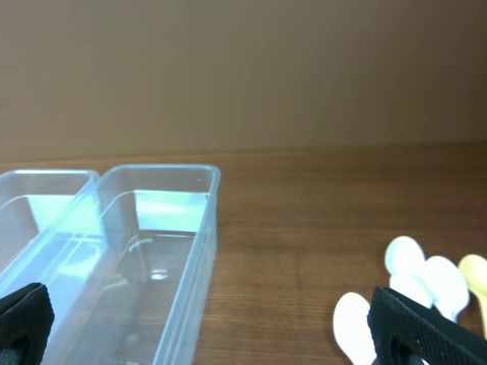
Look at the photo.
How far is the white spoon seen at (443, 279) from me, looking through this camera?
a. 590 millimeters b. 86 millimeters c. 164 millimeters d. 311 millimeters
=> d
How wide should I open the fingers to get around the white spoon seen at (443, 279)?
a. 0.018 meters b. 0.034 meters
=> b
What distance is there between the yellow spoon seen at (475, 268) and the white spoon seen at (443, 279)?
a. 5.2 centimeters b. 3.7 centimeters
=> b
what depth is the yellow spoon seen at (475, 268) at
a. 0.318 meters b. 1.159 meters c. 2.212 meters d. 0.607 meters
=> a
